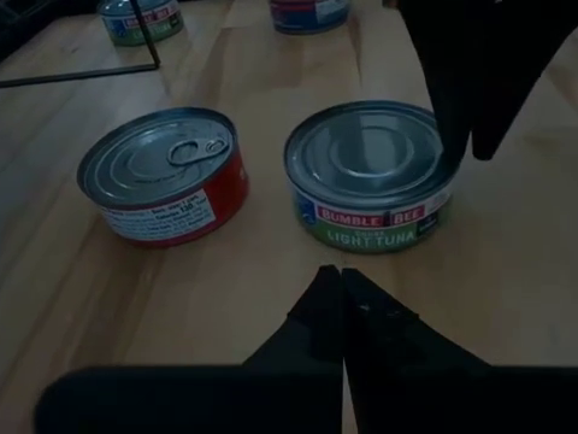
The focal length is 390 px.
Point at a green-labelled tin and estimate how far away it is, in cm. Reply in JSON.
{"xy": [125, 22], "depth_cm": 40.0}
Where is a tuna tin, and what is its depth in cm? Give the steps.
Position in the image: (160, 175)
Opposite edges: (95, 202), (240, 153)
Size in pixels = sqrt((240 - 95)**2 + (202 - 153)**2) = 153 px
Physical size ~ 7.4 cm
Depth = focal length * physical size / size in pixels = 390 * 7.4 / 153 = 18.9 cm
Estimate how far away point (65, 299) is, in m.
0.185
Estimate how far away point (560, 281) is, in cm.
16.4
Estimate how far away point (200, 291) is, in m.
0.180
